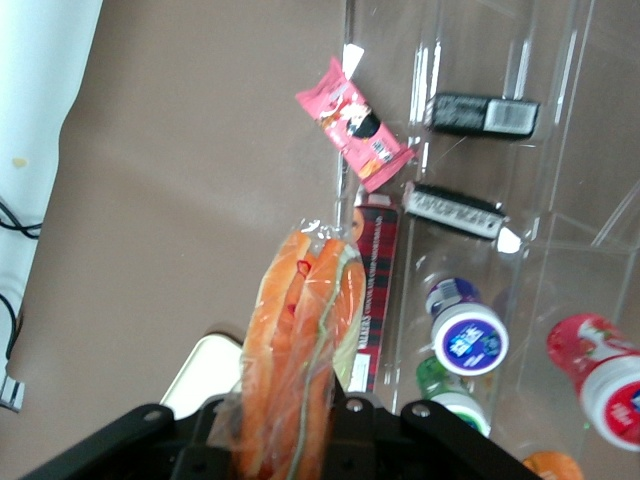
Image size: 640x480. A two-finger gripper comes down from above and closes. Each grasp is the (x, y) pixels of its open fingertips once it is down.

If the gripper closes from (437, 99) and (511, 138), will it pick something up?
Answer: No

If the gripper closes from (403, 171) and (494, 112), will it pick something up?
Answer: No

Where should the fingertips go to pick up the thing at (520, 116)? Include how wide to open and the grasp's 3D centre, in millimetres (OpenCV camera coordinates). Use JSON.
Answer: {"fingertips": [[467, 152], [480, 84]], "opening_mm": 52, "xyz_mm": [119, -97, 305]}

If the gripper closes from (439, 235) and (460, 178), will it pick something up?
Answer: Yes

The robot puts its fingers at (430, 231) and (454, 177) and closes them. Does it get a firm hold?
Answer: Yes

